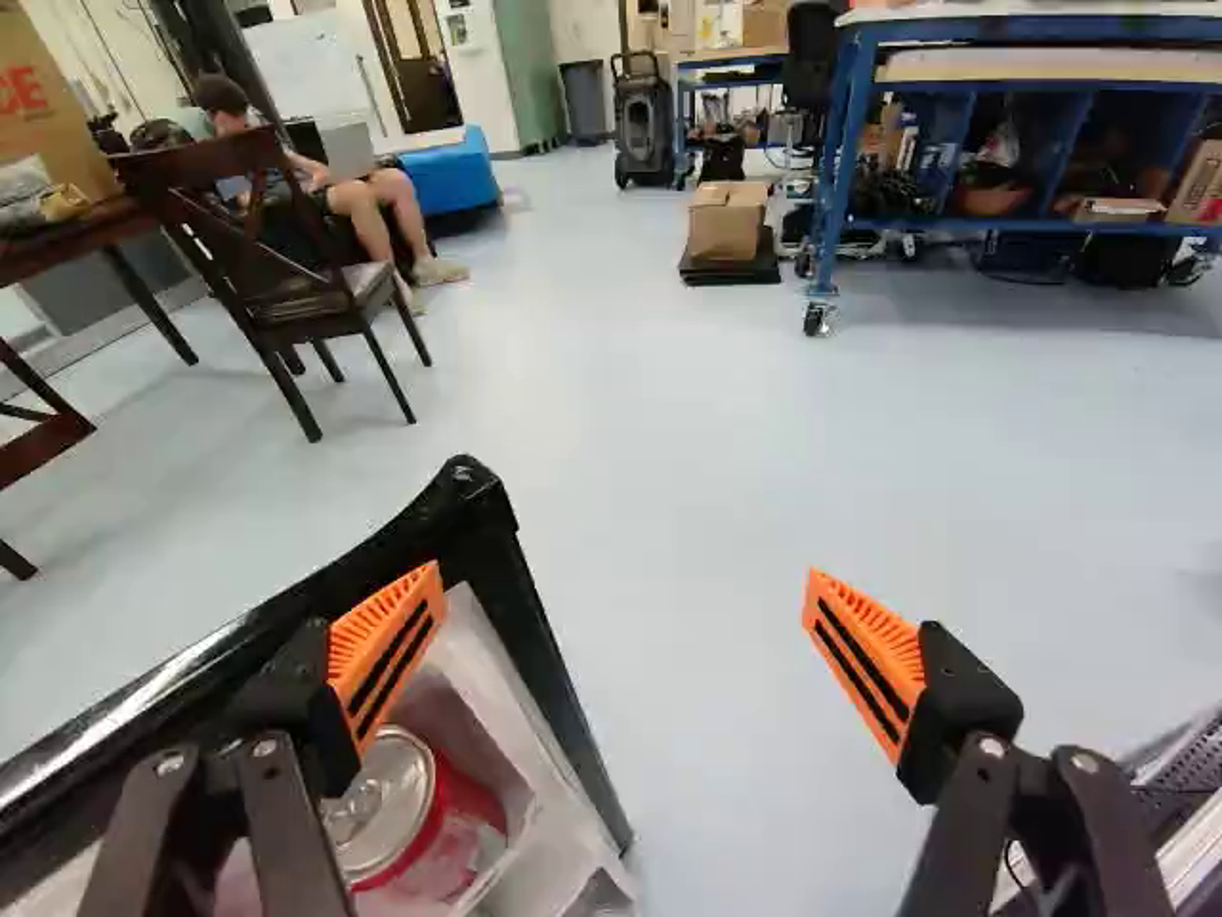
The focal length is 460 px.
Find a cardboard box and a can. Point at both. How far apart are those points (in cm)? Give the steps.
Cardboard box: at (728, 209), depth ≈ 231.4 cm
Can: at (417, 830), depth ≈ 17.0 cm
Difference across the image ≈ 160.5 cm
Depth difference = 231.4 − 17.0 = 214.4 cm
Straight-line distance = √(difference across the image² + depth difference²) = √(160.5² + 214.4²) = 267.8 cm
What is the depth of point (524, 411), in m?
1.667
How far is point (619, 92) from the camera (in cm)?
357.5
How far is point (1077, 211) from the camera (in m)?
1.514
